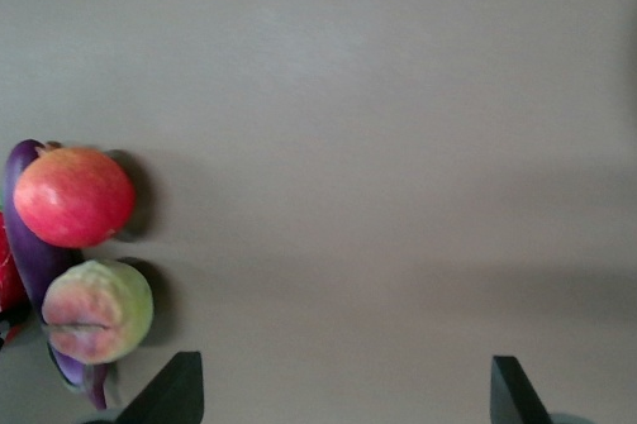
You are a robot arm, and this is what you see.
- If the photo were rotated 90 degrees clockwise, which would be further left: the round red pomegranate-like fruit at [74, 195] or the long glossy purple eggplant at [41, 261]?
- the long glossy purple eggplant
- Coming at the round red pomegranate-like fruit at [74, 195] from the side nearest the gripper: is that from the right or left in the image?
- right
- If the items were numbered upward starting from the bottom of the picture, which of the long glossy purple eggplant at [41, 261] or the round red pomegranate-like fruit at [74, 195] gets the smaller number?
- the long glossy purple eggplant
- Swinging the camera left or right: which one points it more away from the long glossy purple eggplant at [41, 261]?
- right
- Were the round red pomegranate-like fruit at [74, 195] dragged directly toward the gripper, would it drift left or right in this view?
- right
